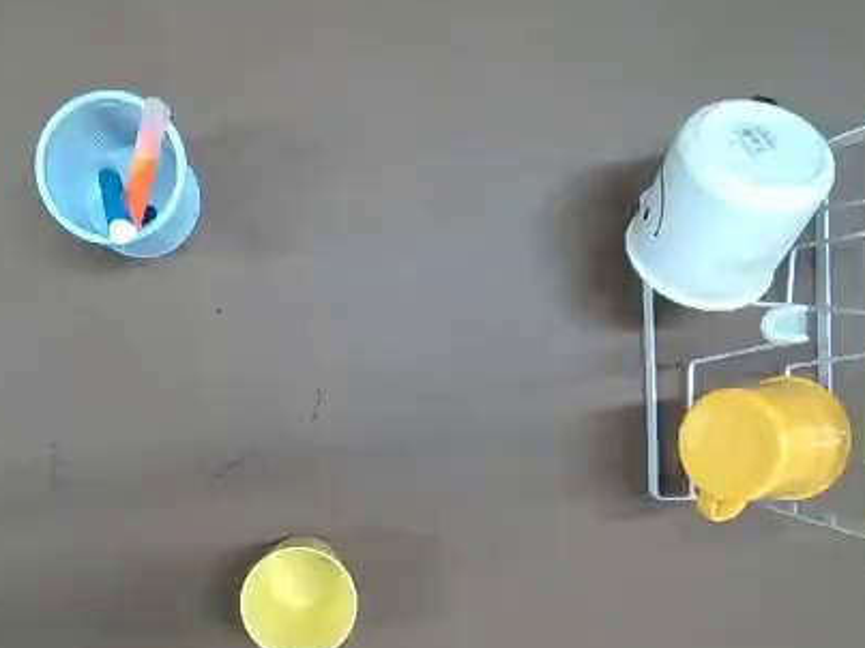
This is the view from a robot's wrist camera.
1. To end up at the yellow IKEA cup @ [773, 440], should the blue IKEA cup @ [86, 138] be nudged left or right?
right
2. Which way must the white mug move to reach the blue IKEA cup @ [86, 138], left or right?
left
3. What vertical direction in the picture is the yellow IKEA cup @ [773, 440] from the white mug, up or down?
down
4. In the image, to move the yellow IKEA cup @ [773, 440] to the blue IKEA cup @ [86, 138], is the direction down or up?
up
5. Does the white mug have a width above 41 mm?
yep
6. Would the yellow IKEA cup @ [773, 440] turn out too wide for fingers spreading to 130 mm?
nope
